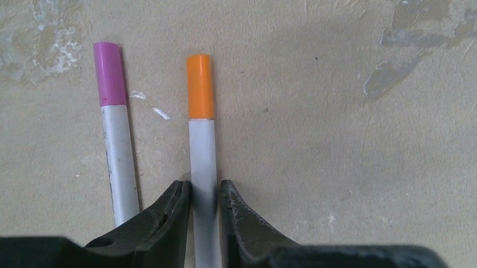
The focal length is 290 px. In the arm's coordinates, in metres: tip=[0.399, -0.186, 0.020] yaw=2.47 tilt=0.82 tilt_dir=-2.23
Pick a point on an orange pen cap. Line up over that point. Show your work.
Orange pen cap: at (200, 93)
Where the gripper would land: (205, 184)
Error right in the image ≈ -0.002 m
Error up in the image ≈ 0.044 m
Image right, in the arm's axes = (cos(yaw), sin(yaw)) = (cos(2.47), sin(2.47)) = (-0.783, 0.622)
Image up, in the arm's axes = (-sin(yaw), cos(yaw)) = (-0.622, -0.783)
Move = error right · image right + error up · image up = -0.002 · (-0.783, 0.622) + 0.044 · (-0.622, -0.783) = (-0.026, -0.036) m
Goal = tip + move = (0.399, -0.186) + (-0.026, -0.036) = (0.373, -0.222) m
Distance to move = √((-0.026)² + (-0.036)²) = 0.044 m
Lined up before moving (within 0.02 m)? 0.044 ≥ 0.02, so no
